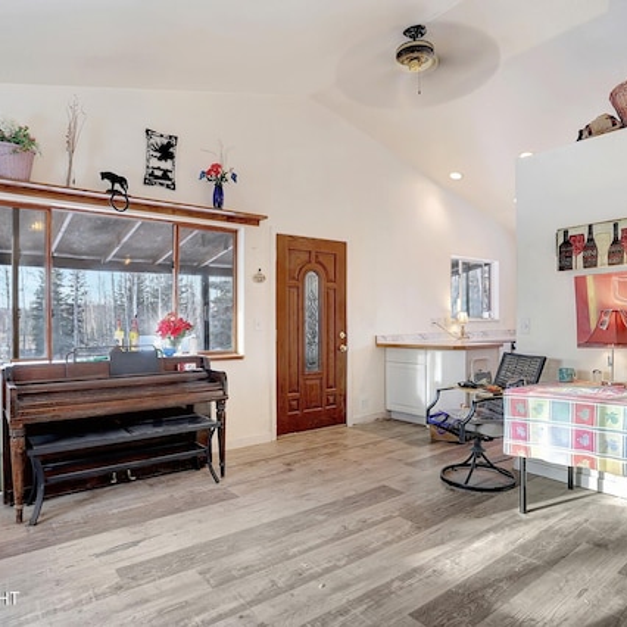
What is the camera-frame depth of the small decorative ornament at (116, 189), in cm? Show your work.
Edge pixels: (108, 171), (122, 212)
Real size across the line of sight ≈ 34.2 cm
Size in the image = sqrt((122 - 108)^2 + (212 - 171)^2) = 43 px
Focal length ≈ 470 px
Distance = focal length * real size / size in the image = 470 * 34.2 / 43 = 373.8 cm
